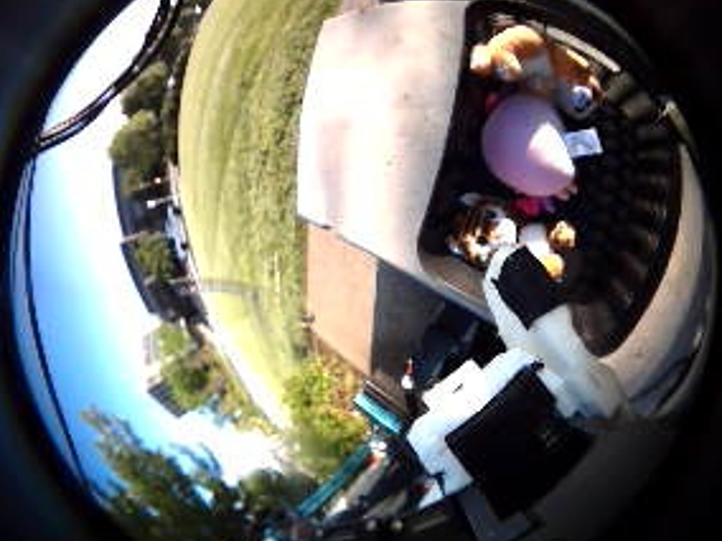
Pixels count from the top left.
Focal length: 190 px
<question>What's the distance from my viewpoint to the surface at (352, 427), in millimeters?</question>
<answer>1502</answer>
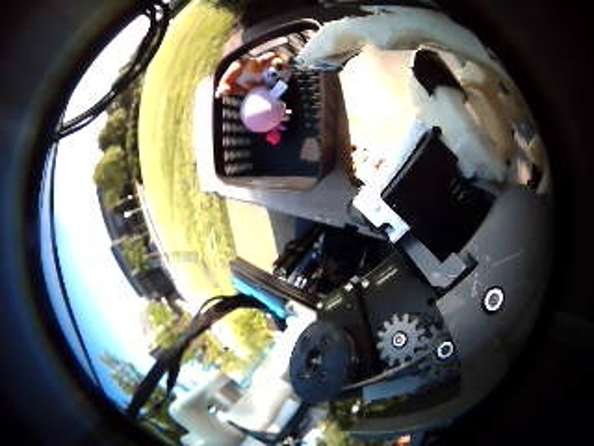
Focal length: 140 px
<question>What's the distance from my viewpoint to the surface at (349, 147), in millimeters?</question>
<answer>296</answer>
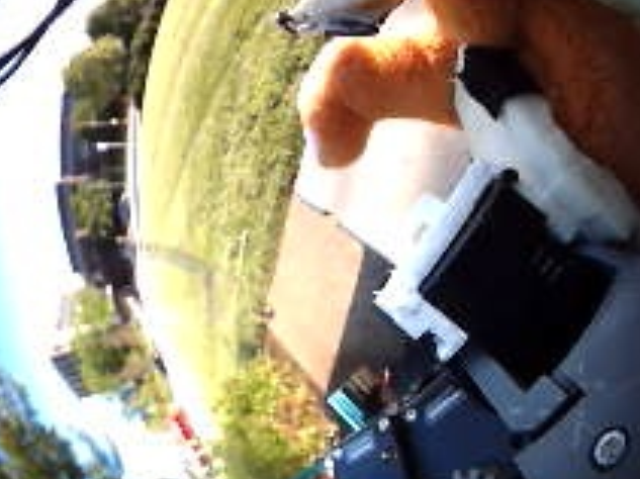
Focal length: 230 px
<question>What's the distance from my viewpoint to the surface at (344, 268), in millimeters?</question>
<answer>1309</answer>
